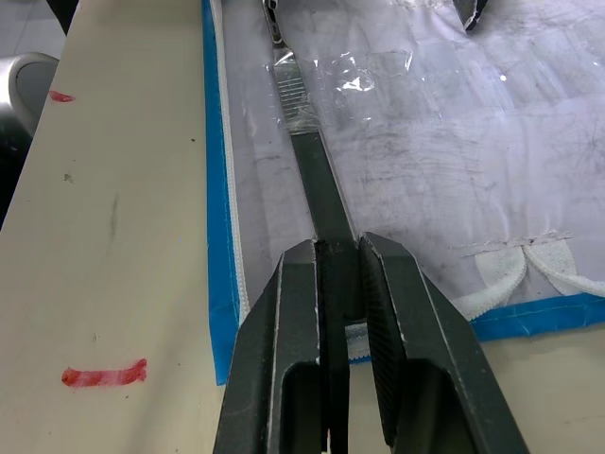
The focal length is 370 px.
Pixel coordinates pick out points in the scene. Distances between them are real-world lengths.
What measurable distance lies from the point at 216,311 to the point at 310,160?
0.176ft

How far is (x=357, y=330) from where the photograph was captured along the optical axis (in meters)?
0.094

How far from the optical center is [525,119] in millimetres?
125

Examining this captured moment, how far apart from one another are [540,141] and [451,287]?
0.203ft

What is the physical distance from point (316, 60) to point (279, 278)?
9.9cm

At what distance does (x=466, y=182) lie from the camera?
0.115 metres

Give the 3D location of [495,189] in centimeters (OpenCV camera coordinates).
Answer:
(5.9, -1.1, 11.4)

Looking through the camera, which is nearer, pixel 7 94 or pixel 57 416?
pixel 57 416

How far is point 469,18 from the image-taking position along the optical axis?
141mm

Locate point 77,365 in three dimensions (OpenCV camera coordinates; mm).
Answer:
(-64, 40, 102)

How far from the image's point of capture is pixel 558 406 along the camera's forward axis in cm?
9.5

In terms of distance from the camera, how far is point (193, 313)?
105 millimetres

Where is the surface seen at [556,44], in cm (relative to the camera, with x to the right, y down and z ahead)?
(9.7, -6.9, 14.1)

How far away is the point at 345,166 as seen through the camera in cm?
11.8

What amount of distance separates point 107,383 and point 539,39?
0.625 feet

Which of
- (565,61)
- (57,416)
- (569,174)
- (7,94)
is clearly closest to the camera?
(57,416)

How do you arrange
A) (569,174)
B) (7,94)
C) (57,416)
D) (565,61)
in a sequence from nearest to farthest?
(57,416) < (569,174) < (565,61) < (7,94)

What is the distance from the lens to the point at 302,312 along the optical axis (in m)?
0.066

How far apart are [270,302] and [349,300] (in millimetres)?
29

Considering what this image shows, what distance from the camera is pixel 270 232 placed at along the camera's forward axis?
10.9 cm

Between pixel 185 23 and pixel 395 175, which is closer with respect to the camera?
pixel 395 175

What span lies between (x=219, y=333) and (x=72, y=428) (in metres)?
0.044

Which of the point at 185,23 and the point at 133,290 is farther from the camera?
the point at 185,23
